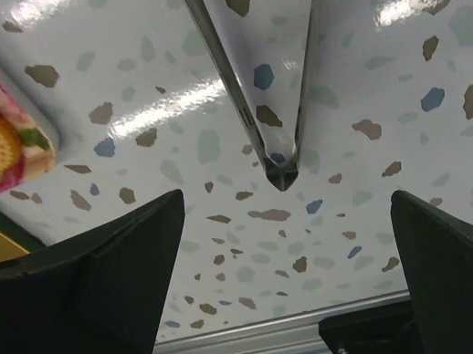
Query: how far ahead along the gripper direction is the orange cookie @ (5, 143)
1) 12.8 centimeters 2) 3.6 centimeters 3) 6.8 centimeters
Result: 3
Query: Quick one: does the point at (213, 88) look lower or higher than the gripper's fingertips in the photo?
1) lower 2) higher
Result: 2
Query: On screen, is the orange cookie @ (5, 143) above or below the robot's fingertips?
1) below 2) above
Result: 2
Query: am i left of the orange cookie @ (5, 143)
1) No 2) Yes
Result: 1
